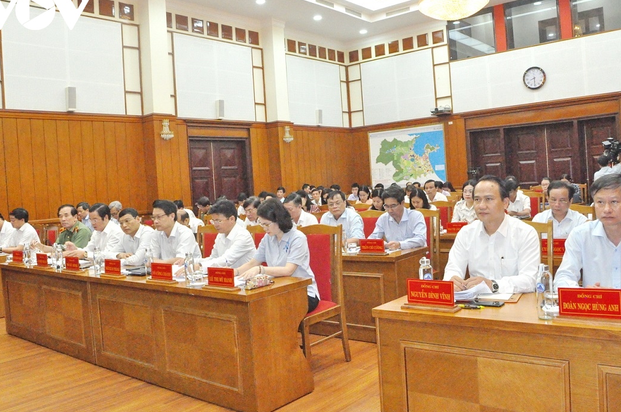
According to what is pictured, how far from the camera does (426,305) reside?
2222 millimetres

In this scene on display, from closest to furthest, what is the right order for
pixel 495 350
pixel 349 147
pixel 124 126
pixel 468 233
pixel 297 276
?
pixel 495 350
pixel 468 233
pixel 297 276
pixel 124 126
pixel 349 147

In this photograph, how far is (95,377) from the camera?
3720 mm

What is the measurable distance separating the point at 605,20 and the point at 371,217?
782cm

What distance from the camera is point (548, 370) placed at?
1885mm

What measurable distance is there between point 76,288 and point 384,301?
2.40 m

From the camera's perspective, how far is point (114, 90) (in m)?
8.81

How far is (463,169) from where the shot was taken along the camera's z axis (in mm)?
11820

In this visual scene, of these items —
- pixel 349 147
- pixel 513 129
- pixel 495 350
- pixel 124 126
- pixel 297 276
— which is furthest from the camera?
pixel 349 147

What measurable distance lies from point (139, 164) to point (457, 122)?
22.9 ft

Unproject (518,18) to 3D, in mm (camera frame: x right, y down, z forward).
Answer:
(4425, -3969, 11013)

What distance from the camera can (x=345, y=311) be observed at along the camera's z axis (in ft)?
13.7

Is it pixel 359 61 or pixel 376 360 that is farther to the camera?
pixel 359 61

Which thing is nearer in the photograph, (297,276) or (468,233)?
(468,233)

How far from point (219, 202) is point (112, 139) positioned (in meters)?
5.65

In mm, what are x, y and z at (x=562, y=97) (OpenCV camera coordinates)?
(5125, -2207, 10556)

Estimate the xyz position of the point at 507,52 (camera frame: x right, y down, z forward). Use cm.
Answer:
(420, -326, 1106)

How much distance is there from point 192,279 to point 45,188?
5.99 meters

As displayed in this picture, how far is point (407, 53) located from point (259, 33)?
3589mm

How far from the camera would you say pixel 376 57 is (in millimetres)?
12879

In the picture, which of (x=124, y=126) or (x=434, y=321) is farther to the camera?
(x=124, y=126)

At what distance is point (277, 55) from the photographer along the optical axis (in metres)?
11.1

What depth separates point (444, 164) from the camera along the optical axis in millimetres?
12076
